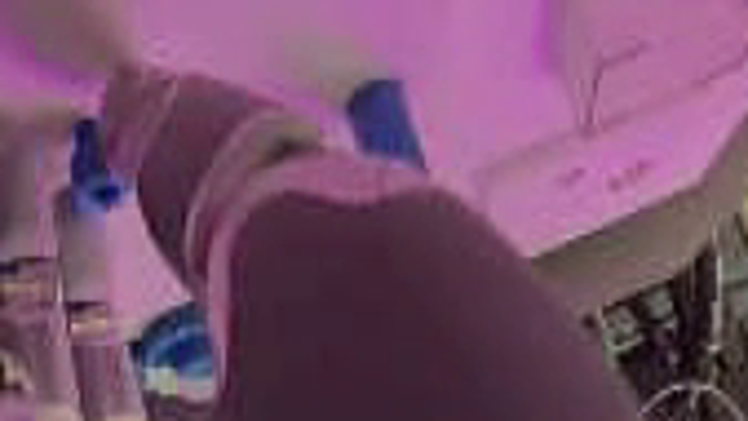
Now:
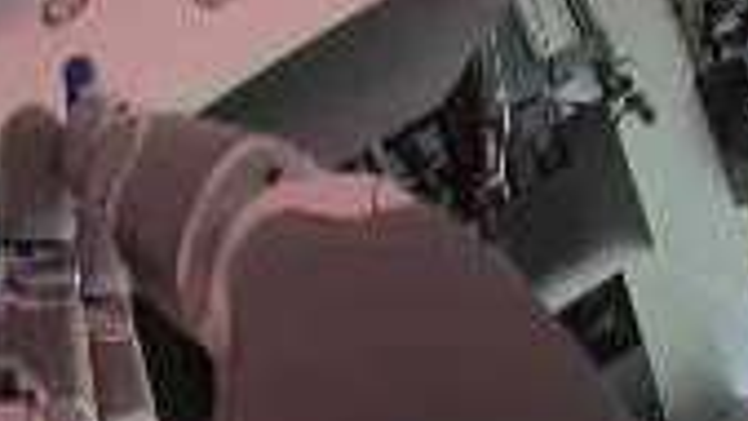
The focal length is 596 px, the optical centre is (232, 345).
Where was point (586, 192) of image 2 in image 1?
out of view
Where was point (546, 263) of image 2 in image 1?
out of view
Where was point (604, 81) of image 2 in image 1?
out of view
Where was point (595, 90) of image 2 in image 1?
out of view
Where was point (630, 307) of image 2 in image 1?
out of view
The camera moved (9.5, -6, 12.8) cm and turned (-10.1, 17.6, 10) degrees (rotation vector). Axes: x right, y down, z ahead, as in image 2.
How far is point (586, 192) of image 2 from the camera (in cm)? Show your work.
Same point in image 1: out of view, so can't triangulate
Depth by eye ≈ 134.7 cm
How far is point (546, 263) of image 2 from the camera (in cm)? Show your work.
Same point in image 1: out of view, so can't triangulate
Depth by eye ≈ 140.1 cm
